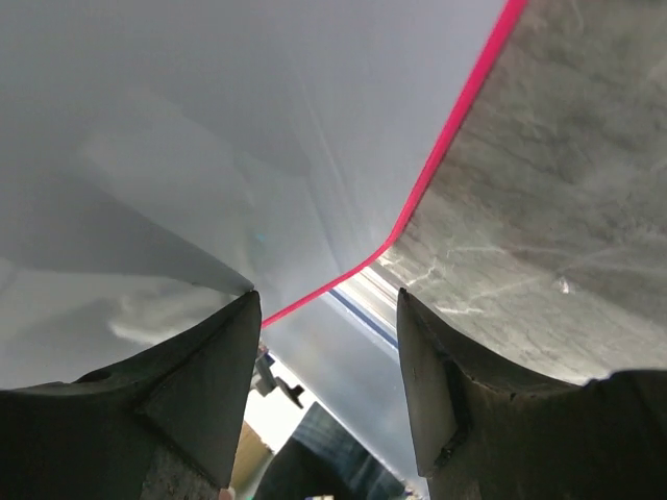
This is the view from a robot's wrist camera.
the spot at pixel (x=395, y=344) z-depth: 28.8 cm
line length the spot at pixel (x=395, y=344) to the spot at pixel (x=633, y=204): 20.0 cm
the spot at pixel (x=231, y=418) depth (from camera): 11.0 cm
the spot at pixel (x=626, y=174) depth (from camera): 10.5 cm
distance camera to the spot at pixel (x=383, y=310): 26.9 cm
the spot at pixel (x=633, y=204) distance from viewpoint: 10.9 cm
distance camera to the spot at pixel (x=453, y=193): 15.4 cm
